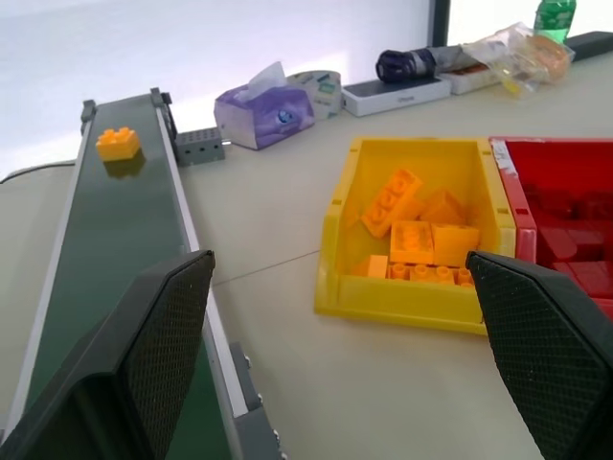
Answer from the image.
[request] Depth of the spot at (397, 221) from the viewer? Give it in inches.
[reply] Estimated at 13.3 inches.
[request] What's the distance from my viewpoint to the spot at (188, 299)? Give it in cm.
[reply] Looks like 8.4 centimeters.
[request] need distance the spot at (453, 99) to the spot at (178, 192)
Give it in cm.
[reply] Best guess: 53.3 centimeters.
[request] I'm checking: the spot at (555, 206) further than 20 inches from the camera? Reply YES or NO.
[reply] NO
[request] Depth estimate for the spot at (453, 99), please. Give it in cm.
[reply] The depth is 66.0 centimeters.
